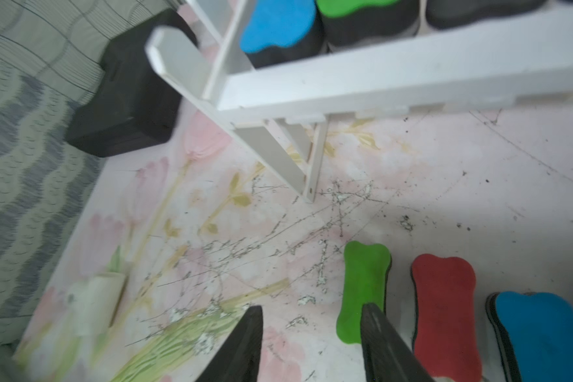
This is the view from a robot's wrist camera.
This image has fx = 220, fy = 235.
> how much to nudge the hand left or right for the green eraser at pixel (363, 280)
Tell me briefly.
Roughly 1.6 inches to the right.
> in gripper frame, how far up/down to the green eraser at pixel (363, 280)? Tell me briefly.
Move the gripper 1.8 inches down.
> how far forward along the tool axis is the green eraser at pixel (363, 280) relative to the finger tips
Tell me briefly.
That'd be 2.4 inches.
